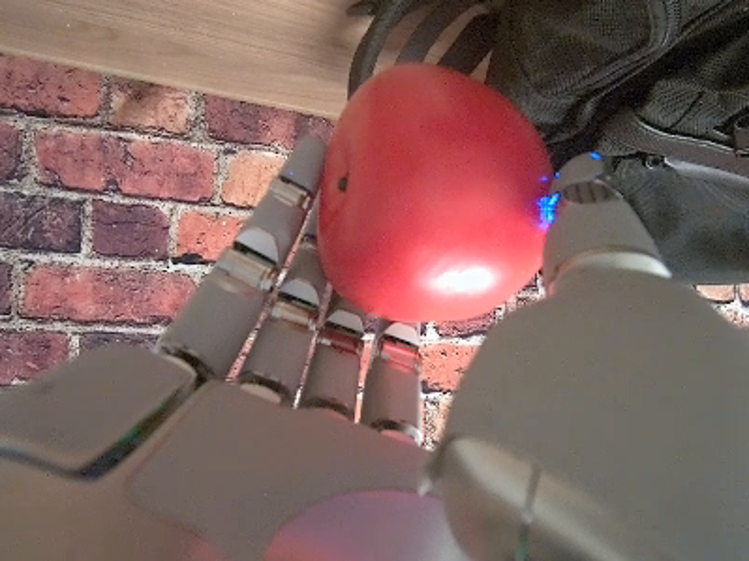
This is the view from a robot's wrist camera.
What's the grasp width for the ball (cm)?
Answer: 6.1
